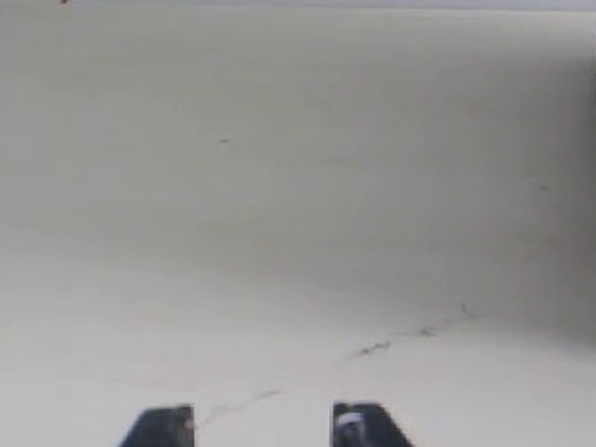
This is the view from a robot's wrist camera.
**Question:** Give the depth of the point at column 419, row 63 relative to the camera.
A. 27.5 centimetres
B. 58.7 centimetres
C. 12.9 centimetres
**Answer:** B

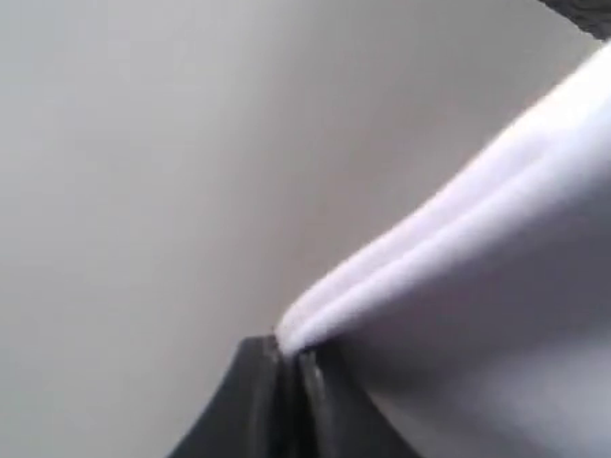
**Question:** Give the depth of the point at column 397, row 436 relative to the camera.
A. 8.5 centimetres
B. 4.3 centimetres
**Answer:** A

